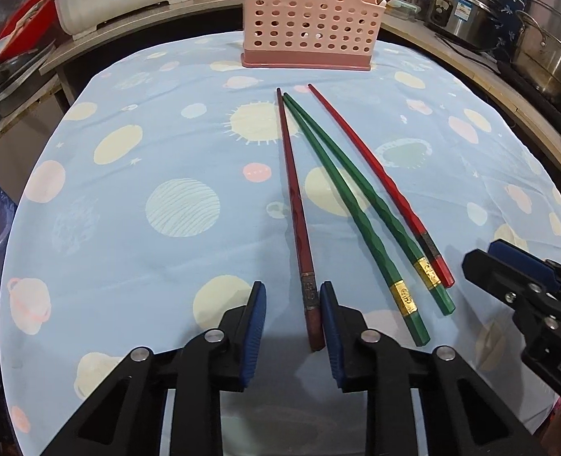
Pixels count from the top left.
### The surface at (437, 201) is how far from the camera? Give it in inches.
Somewhere near 6.6 in.

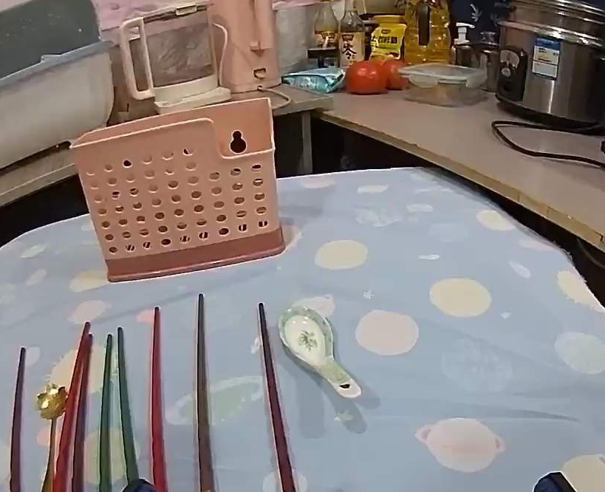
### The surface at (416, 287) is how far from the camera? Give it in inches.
Somewhere near 15.0 in.

